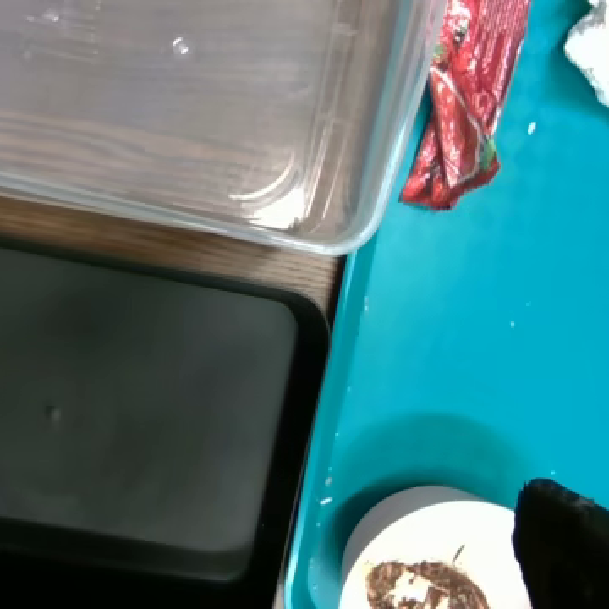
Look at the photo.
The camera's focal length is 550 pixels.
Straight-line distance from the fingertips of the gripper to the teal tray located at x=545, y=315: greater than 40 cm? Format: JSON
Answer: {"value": false}
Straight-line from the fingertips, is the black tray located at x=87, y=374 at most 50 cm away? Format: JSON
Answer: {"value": true}
